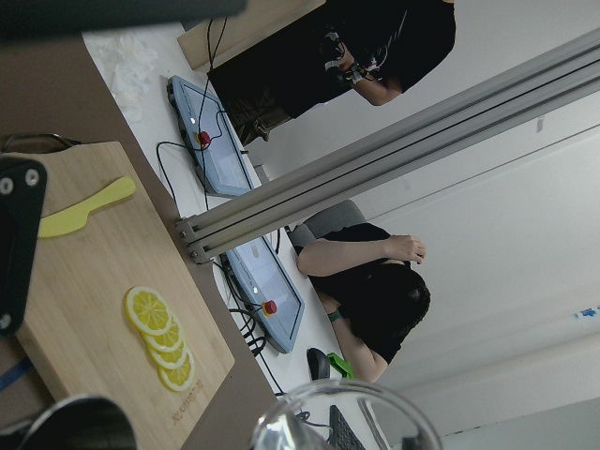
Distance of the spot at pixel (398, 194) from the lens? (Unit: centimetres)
246.1
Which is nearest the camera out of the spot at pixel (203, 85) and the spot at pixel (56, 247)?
spot at pixel (56, 247)
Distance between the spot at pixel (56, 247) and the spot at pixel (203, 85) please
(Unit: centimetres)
89.4
